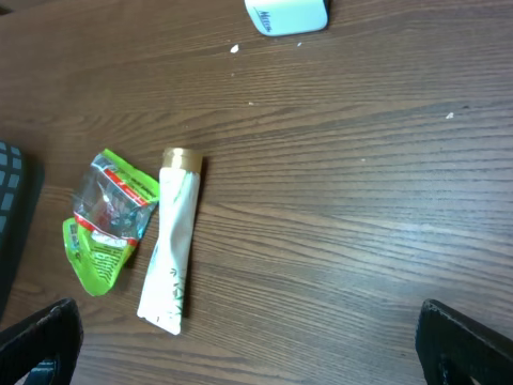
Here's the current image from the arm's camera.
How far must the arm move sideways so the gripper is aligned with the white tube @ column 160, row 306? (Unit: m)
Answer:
left 0.102
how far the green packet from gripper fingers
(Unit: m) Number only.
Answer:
0.404
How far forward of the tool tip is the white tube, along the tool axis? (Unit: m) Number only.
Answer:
0.237
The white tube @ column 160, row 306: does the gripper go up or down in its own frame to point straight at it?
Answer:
down
